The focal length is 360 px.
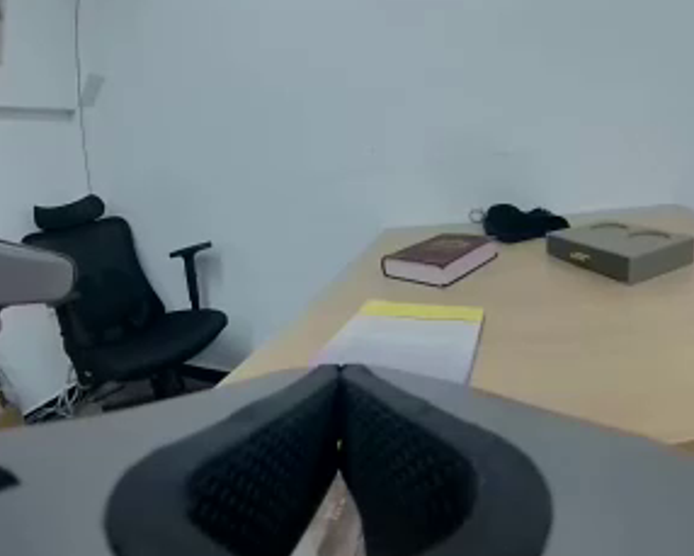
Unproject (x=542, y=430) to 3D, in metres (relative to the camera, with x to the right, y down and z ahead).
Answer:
(0.043, 0.035, 0.077)

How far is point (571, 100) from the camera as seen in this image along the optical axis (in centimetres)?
95.2

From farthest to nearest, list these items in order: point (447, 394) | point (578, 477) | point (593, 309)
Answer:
point (593, 309) > point (447, 394) > point (578, 477)

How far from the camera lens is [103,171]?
1.620 m

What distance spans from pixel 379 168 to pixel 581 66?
0.748m

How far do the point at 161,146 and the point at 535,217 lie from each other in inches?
59.70

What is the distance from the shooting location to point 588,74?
2.964 ft

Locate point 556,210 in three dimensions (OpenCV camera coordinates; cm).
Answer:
(68.4, -19.8, 108.5)

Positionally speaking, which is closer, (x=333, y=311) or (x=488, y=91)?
(x=333, y=311)

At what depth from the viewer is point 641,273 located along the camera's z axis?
0.526 m

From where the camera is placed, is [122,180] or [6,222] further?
[122,180]

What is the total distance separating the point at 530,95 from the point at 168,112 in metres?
1.441

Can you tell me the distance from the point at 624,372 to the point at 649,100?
1.057m

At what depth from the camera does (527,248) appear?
82.0 cm

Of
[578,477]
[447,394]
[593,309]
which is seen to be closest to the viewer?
[578,477]

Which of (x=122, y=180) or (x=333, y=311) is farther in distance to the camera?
(x=122, y=180)

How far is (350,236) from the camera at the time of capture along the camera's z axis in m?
1.329

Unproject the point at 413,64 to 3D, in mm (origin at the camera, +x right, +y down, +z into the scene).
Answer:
(224, -692, 1055)

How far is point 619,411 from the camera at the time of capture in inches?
11.77

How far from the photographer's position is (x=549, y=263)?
700mm

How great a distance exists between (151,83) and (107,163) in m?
0.498

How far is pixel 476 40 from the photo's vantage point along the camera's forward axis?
3.182 feet

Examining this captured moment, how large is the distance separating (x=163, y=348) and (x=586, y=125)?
5.193 feet
